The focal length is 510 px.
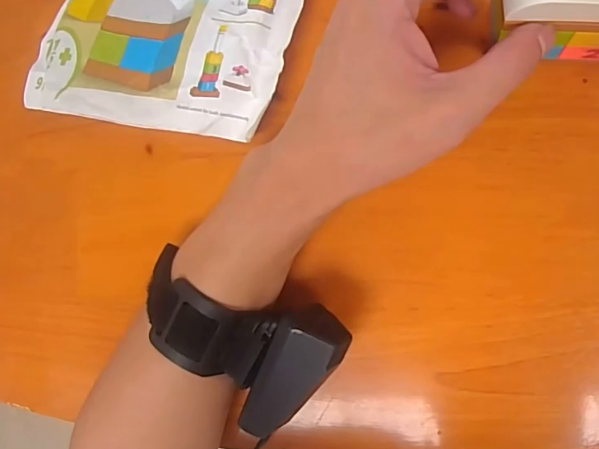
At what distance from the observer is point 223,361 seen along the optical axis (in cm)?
22.8

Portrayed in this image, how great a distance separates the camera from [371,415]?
0.251 meters

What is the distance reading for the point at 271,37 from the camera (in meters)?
0.256

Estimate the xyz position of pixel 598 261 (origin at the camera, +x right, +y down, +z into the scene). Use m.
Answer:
(0.146, 0.018, 0.217)

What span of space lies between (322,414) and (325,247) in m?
0.089

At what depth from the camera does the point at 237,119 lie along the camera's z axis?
0.258 metres

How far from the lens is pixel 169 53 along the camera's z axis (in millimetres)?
262

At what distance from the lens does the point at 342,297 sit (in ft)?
0.835

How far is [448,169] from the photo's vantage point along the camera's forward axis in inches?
9.41

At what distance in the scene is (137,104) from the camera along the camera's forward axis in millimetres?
264

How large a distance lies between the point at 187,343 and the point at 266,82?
0.134 m

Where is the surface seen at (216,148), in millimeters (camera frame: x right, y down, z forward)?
(-47, -41, 277)

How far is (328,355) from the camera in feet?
0.716

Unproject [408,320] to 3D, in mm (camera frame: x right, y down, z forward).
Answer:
(54, 48, 245)
